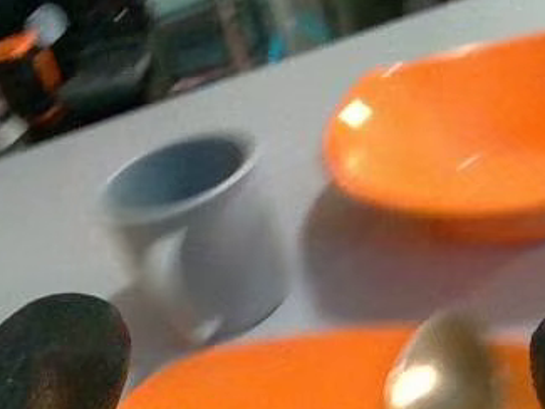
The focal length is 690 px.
How much distance separates the camera from the spot at (x=542, y=384)?
By my estimate, the spot at (x=542, y=384) is 3.9in from the camera.

How much distance separates the camera from the spot at (x=435, y=124)?
By my estimate, the spot at (x=435, y=124) is 16.8in from the camera.

How much distance separates the camera from the spot at (x=290, y=282)?
By my estimate, the spot at (x=290, y=282) is 14.6in from the camera.

How much distance separates the camera from the spot at (x=233, y=215)?
By my estimate, the spot at (x=233, y=215) is 12.5in from the camera.

How much distance separates the camera from the spot at (x=197, y=284)?
By my estimate, the spot at (x=197, y=284) is 12.6in from the camera.

How much distance separates the camera from the spot at (x=228, y=170)?
By my estimate, the spot at (x=228, y=170) is 14.3in from the camera.

What distance is there between the spot at (x=435, y=124) and the spot at (x=290, y=282)?
The estimated distance from the spot at (x=290, y=282) to the spot at (x=435, y=124) is 5.5in.

